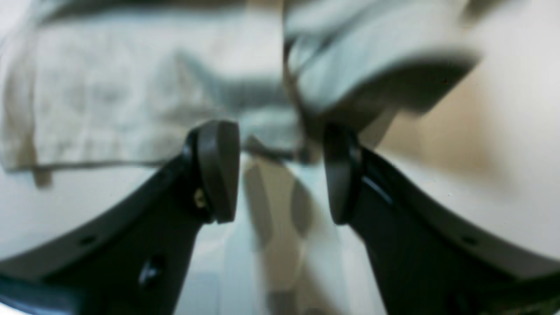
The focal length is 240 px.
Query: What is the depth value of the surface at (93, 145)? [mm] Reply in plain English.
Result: I'd say 132 millimetres.
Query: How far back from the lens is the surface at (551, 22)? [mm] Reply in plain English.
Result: Maybe 122 millimetres.
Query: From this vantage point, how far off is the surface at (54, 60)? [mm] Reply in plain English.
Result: Estimated at 132 millimetres.
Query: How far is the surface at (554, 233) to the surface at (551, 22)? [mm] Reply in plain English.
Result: My estimate is 109 millimetres.
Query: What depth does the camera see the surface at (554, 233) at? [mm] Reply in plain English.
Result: The surface at (554, 233) sits about 113 millimetres away.
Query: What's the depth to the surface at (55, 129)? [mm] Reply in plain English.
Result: It's about 133 millimetres away.
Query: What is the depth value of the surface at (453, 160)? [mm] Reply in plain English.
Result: Approximately 120 millimetres.
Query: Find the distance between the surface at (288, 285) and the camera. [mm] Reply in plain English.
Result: It's about 121 millimetres away.
